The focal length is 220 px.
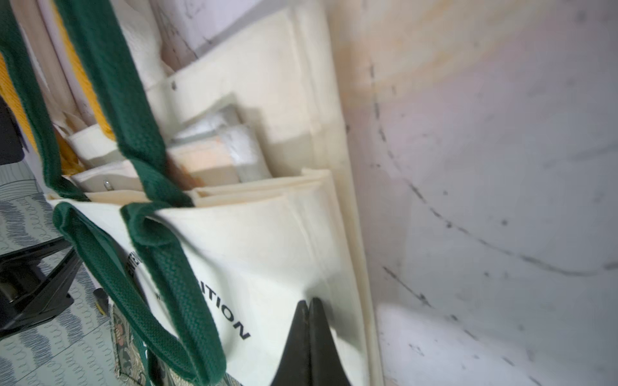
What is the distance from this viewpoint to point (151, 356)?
0.242 metres

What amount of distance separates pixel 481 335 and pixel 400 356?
3.6cm

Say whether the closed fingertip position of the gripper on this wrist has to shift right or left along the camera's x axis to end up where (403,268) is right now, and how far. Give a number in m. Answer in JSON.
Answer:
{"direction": "right", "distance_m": 0.036}

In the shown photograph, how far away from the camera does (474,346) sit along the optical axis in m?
0.077

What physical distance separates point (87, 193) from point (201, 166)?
0.176m

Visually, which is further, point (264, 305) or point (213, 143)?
point (264, 305)

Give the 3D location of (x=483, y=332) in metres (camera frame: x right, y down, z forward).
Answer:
(0.061, 0.046, 0.074)

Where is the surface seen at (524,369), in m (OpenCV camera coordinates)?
(0.072, 0.055, 0.071)

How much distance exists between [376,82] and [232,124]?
0.161 ft

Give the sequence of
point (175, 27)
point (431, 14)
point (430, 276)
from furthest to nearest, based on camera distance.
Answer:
1. point (175, 27)
2. point (430, 276)
3. point (431, 14)

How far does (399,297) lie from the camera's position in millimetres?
86

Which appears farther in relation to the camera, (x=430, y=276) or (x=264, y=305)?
(x=264, y=305)

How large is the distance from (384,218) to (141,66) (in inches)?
4.69

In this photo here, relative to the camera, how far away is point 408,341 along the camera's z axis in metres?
0.090

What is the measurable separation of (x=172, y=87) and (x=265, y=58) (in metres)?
0.050

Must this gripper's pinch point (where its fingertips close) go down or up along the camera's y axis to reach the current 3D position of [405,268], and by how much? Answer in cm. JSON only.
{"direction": "up", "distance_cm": 2.3}

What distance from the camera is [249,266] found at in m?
0.101

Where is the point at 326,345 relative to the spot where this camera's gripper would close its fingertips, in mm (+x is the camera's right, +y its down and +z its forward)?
(6, -4, -27)

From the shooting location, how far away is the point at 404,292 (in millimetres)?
84

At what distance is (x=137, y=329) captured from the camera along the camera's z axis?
0.221 m

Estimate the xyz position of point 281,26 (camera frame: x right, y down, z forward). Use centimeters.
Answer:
(-0.7, -4.2, 6.0)

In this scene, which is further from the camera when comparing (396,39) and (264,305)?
(264,305)

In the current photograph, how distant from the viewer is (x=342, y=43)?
0.210 feet

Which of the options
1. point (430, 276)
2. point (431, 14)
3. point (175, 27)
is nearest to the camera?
point (431, 14)

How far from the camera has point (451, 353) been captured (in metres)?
0.082

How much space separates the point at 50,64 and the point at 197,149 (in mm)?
228

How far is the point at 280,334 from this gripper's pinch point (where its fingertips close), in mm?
36
